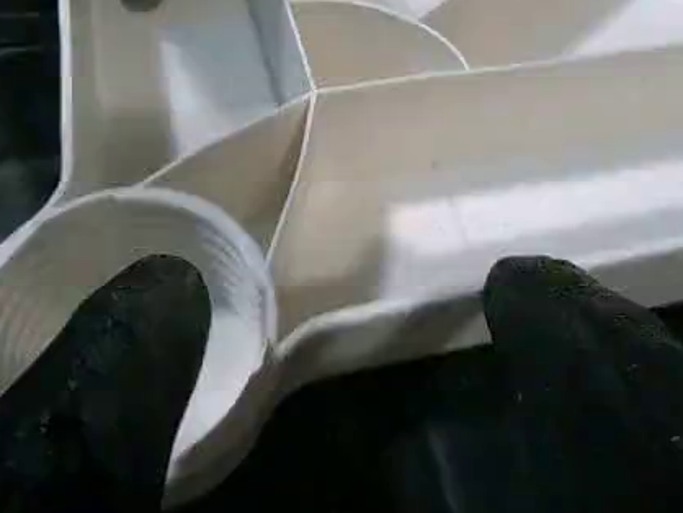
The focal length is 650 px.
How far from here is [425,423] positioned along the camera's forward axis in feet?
0.461

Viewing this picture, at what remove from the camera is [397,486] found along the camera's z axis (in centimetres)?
13.3

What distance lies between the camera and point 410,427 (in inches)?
5.49

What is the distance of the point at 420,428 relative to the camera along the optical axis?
140mm

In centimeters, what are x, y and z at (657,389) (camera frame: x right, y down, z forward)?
(3.5, 1.5, 7.3)

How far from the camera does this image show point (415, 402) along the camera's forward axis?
0.142 metres

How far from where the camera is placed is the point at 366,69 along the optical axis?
0.176 m

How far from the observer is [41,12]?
18.6cm

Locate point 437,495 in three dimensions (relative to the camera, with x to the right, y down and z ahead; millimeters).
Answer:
(19, 48, 133)

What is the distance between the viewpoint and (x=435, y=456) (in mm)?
137
